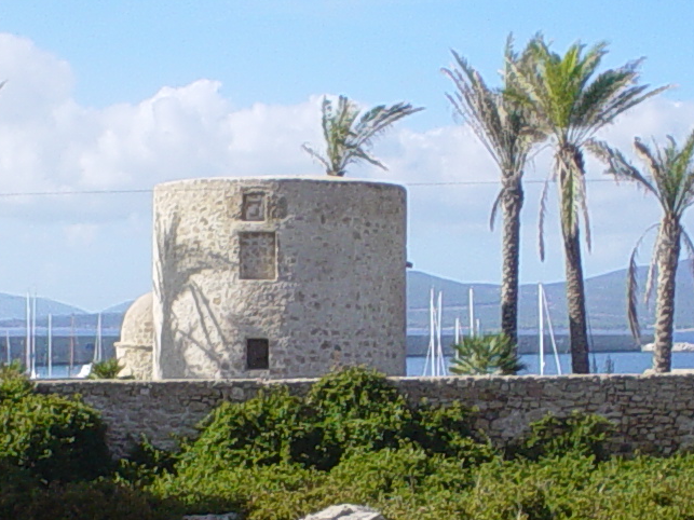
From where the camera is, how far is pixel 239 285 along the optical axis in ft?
79.8

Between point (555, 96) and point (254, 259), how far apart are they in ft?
20.0

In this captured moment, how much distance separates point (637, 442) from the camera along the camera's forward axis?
19.3m

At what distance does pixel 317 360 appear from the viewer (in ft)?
79.6

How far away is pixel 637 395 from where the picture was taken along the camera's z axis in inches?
766

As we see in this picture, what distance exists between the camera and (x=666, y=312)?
86.3ft

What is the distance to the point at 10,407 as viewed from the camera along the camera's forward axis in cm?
1754

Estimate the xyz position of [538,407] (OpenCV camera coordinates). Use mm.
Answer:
(2602, 2013, 19154)

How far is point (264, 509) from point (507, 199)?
15089mm

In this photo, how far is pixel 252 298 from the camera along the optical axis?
24209 millimetres

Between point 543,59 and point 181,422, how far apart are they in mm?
10977

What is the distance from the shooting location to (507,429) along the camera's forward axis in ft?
62.5

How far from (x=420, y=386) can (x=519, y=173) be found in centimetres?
928

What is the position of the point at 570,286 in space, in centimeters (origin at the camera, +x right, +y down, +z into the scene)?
(416, 51, 2643)

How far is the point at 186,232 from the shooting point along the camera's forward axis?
25.0 m

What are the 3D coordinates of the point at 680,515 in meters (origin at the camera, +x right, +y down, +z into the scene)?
(3.29, 2.52, 13.86)
